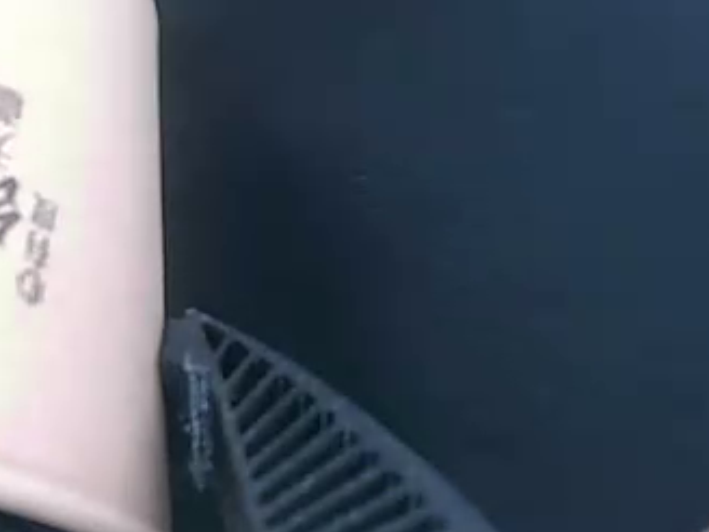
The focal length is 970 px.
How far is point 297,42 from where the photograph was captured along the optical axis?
0.933 feet

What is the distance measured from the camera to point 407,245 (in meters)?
0.267

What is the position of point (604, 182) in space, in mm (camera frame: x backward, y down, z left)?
(-302, -25, -75)

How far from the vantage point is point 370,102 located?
0.284m

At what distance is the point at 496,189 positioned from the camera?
287 mm

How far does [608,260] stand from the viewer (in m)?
0.290

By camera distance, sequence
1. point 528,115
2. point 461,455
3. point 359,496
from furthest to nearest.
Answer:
point 528,115 → point 461,455 → point 359,496

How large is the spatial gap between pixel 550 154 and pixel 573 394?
0.249 feet

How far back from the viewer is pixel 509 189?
0.946 ft

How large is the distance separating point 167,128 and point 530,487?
0.430ft

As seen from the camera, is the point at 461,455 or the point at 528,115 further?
the point at 528,115

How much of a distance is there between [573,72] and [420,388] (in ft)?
0.418

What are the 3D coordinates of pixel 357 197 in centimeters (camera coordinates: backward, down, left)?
(-26.8, -1.9, -0.1)

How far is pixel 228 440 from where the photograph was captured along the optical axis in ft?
0.347

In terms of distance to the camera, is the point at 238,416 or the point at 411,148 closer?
the point at 238,416

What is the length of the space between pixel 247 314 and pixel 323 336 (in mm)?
20

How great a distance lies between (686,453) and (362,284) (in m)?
0.098

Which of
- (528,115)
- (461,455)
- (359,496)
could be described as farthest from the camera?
(528,115)

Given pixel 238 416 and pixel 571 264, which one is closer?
pixel 238 416

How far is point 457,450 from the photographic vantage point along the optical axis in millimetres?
246

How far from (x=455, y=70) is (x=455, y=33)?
0.014 meters

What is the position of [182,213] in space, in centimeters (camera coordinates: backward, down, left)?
(-24.7, -1.4, 4.4)

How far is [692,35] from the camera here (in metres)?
0.346
